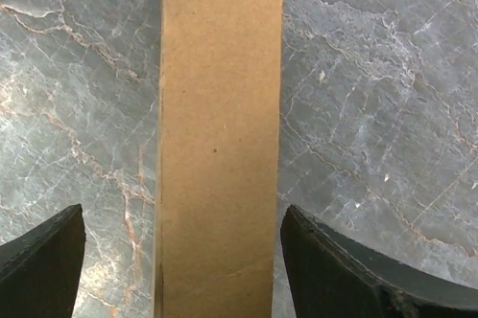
1. remaining end effector advance to the cardboard seen at <221, 14> in centimeters? Just the number.
1.2
2. sideways move needed to align with the cardboard seen at <221, 14> in centimeters?
right 1.0
